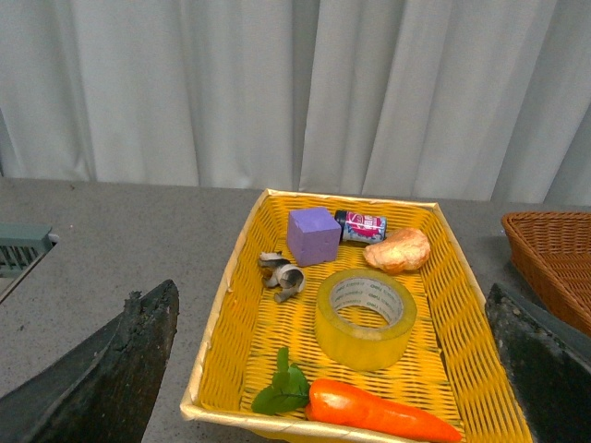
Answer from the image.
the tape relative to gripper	58 millimetres to the right, 225 millimetres down, 181 millimetres forward
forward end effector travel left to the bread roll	335 millimetres
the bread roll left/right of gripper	Right
